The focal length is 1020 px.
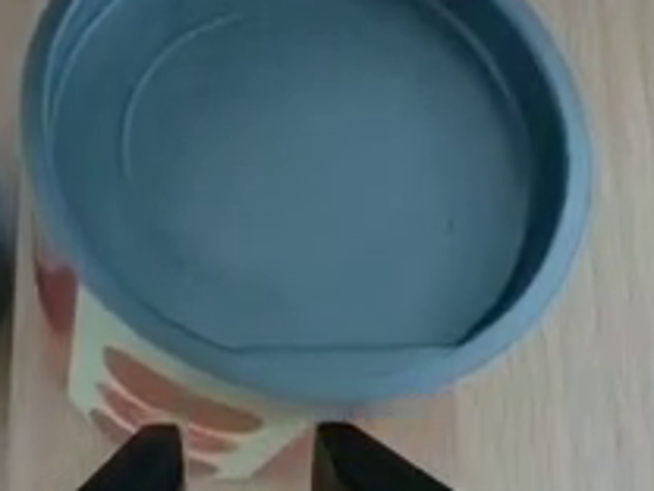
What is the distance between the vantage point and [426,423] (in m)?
0.17

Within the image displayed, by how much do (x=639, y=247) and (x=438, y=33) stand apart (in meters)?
0.08

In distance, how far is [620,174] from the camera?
0.19 metres

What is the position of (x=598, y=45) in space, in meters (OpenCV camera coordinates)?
(0.050, -0.037, 0.204)

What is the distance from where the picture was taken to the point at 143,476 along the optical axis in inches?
3.44

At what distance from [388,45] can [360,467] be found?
0.177ft

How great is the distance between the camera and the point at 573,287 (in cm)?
18.3

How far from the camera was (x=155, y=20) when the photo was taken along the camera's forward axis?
4.72 inches

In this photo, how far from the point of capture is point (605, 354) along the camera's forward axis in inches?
7.04

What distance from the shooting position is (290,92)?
12.0cm

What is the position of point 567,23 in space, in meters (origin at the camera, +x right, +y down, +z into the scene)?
(0.044, -0.042, 0.205)

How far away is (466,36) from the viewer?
0.423 ft

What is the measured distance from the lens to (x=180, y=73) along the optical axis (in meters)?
0.12

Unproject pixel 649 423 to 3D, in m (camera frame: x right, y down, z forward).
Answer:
(0.051, 0.029, 0.176)
